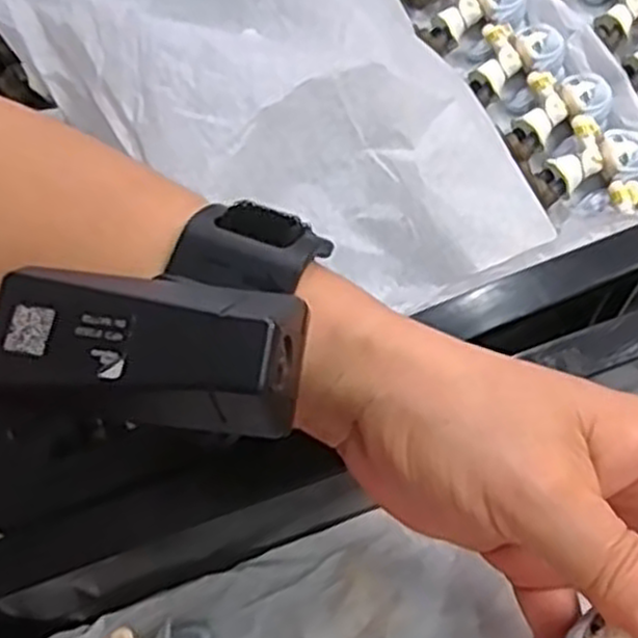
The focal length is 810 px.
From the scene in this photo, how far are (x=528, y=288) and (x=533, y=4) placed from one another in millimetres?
213

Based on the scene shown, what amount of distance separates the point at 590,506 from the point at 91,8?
265mm

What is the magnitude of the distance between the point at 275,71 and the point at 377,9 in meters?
0.078

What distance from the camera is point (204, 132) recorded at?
30.3 centimetres

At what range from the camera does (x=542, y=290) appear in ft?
0.873

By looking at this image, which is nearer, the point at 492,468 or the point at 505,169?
the point at 492,468

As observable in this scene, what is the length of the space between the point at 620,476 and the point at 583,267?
93mm

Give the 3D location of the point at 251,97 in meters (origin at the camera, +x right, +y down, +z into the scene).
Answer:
(-0.023, -0.082, 0.304)

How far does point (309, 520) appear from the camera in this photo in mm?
311

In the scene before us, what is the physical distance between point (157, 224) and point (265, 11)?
0.174 meters

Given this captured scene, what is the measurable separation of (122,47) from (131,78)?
0.013 metres

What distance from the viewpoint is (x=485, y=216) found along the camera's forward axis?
1.073 ft

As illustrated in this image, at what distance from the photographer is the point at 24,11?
0.339 meters

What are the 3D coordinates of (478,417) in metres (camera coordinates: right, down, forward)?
(0.039, 0.024, 0.194)

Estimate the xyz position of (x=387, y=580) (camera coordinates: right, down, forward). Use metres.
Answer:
(0.026, 0.093, 0.296)

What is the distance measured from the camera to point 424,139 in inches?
12.86

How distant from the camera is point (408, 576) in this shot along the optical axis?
0.299 metres

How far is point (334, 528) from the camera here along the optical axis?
0.311 meters

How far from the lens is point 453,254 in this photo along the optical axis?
326 mm
